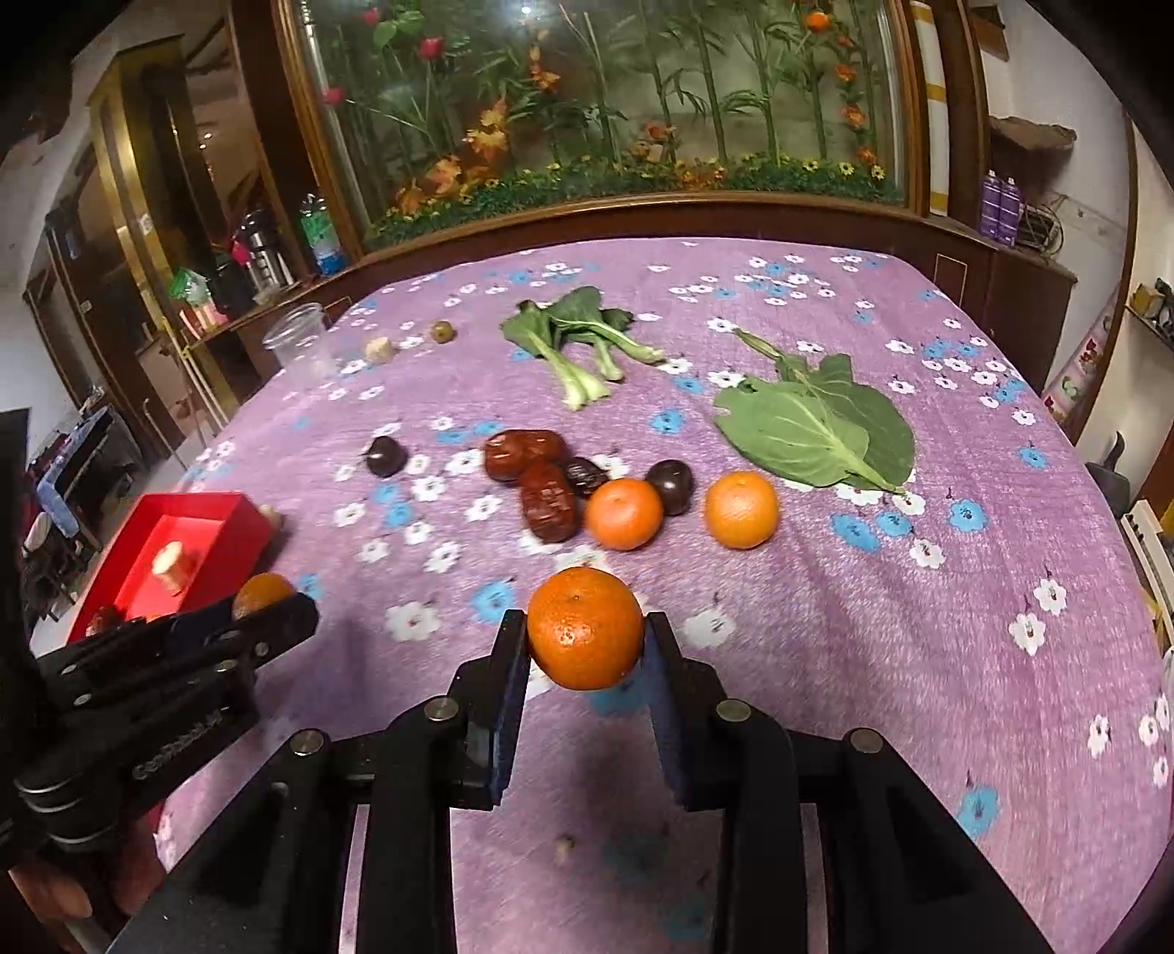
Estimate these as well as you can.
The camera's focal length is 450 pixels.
From the camera's view, would pushing the red date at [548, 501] on its right side make it slide toward the broad green leaf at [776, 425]?
No.
When swapping the red date and the broad green leaf, which object travels toward the right of the frame: the red date or the broad green leaf?
The red date.
